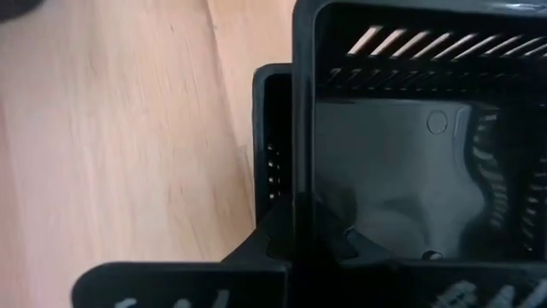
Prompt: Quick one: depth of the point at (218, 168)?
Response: 6.3in

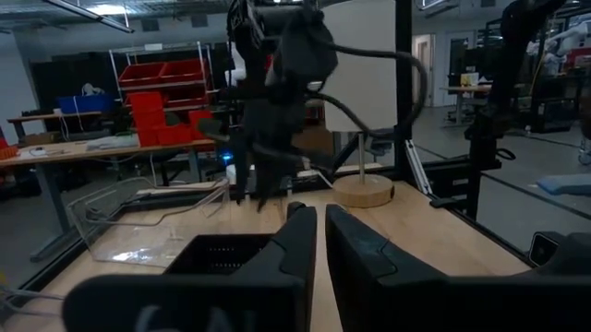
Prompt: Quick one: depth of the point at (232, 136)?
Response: 14.4in

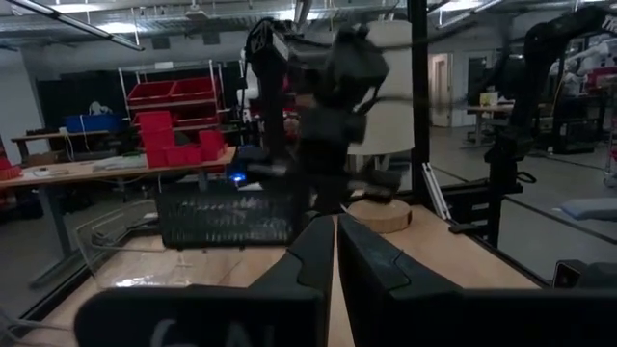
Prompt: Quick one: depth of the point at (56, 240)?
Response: 105.9in

